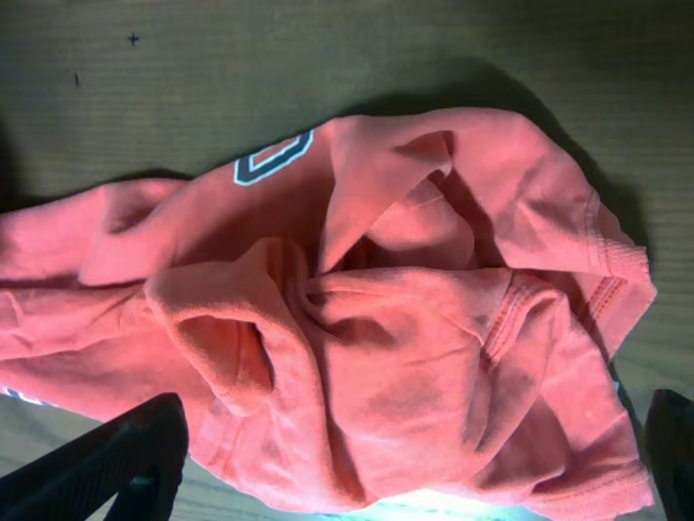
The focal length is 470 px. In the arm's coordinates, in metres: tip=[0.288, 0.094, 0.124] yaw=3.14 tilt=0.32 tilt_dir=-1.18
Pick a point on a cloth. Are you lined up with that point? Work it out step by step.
Cloth: at (376, 291)
Spot straight below the gripper: (441, 320)
Offset right in the image ≈ -0.025 m
Offset up in the image ≈ 0.011 m
Image right, in the arm's axes = (cos(yaw), sin(yaw)) = (cos(3.14), sin(3.14)) = (-1.000, 0.002)
Image up, in the arm's axes = (-sin(yaw), cos(yaw)) = (-0.002, -1.000)
Move = offset right · image right + offset up · image up = -0.025 · (-1.000, 0.002) + 0.011 · (-0.002, -1.000) = (0.025, -0.011) m
Goal = tip + move = (0.288, 0.094) + (0.025, -0.011) = (0.313, 0.083) m
Length of the move = √(0.025² + (-0.011)²) = 0.027 m
Lined up (within 0.02 m)? 0.027 ≥ 0.02, so no
